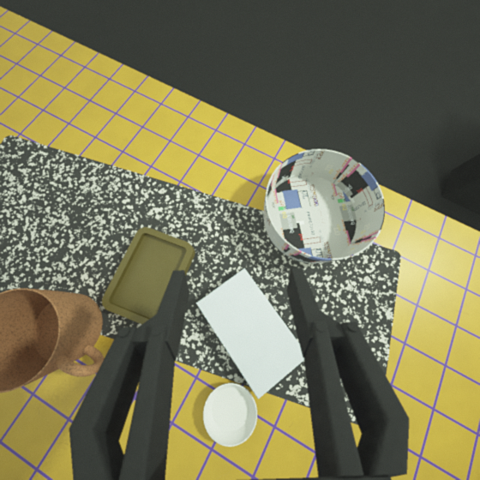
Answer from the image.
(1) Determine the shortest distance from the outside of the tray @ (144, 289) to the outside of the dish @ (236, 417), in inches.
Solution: 3.9 in
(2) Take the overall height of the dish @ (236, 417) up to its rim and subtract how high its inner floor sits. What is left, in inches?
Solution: 0.5 in
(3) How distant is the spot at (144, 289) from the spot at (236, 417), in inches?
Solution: 7.5 in
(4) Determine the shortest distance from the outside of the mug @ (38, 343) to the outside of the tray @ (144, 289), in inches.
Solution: 0.5 in
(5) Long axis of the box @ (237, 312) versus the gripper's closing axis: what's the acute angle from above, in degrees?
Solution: 55°
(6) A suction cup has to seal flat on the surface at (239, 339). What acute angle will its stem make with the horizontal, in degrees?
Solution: 90°
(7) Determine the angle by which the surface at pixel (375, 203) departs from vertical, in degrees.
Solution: 3°
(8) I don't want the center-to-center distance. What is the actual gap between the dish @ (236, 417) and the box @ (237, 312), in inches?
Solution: 0.2 in
